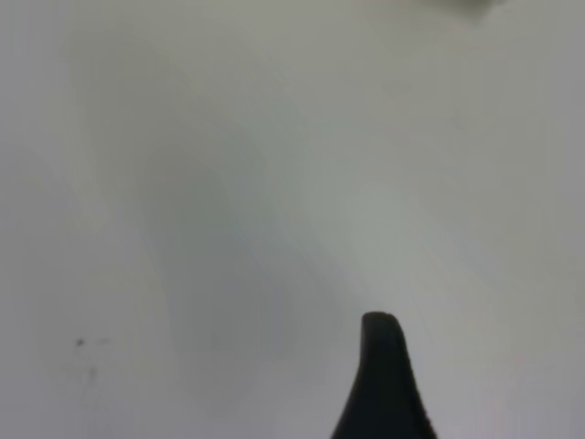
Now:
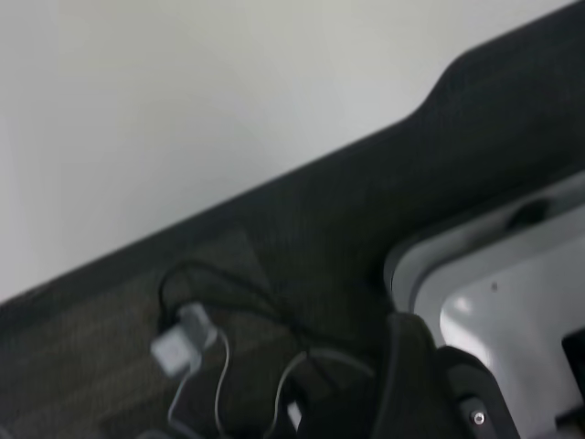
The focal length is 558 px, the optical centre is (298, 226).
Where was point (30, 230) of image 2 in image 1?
out of view
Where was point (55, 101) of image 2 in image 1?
out of view
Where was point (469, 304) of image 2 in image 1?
out of view
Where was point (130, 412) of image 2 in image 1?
out of view
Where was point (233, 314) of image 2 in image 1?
out of view
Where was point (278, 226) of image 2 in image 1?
out of view
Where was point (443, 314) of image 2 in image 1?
out of view
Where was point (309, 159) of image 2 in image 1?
out of view
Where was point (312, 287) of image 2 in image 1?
out of view
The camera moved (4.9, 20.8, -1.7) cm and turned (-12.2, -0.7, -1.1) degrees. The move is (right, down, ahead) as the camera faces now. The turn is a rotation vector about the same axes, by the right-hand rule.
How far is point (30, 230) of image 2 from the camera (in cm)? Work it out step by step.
In image 1: out of view, so can't triangulate
Depth ≈ 42.1 cm
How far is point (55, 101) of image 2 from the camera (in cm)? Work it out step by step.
In image 1: out of view, so can't triangulate
Depth ≈ 40.8 cm
